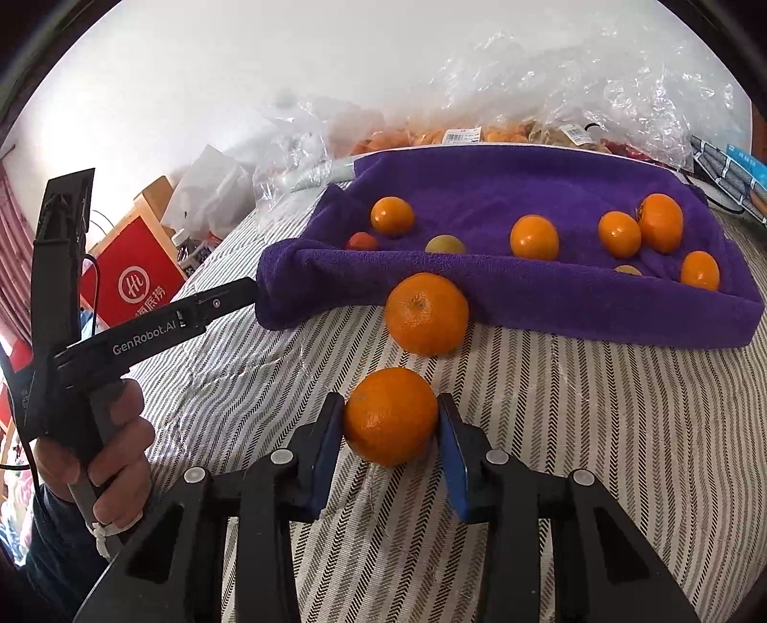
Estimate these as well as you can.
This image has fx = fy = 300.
open gripper how much for the tangerine located at x=389, y=414? 3.5 centimetres
Which one is more distant from the lens: the purple towel-lined tray or the tangerine located at x=389, y=414? the purple towel-lined tray
